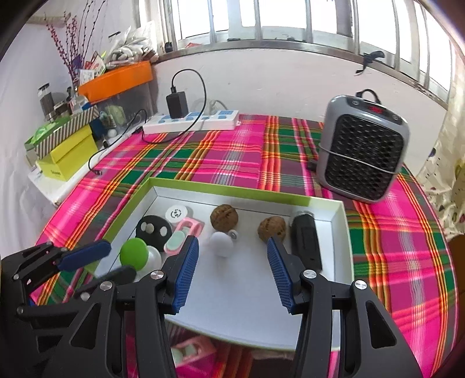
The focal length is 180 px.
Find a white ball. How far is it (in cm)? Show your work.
Location: (221, 246)
Edge pixels: (209, 241), (233, 247)
Apparent size = √((233 − 209)² + (247 − 241)²) = 25 px
Actual size ≈ 2.3 cm
Distance from the camera = focal length × actual size ÷ apparent size = 180 × 2.3 ÷ 25 = 16.6 cm
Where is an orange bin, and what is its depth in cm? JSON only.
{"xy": [121, 79], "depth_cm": 35.8}
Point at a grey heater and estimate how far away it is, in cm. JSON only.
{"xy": [364, 142], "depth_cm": 15.3}
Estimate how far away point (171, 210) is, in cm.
19.5
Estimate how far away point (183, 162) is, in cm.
30.1
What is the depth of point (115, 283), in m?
0.096
